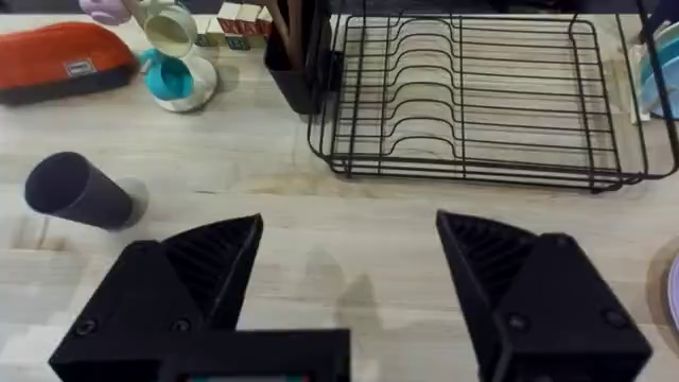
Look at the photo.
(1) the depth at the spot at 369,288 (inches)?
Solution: 18.5 inches
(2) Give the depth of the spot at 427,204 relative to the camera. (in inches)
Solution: 19.8 inches
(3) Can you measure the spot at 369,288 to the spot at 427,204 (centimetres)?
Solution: 13.0 centimetres
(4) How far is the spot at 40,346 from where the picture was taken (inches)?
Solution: 18.5 inches
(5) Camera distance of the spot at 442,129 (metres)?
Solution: 0.542 metres
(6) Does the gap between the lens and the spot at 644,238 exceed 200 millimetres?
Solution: Yes
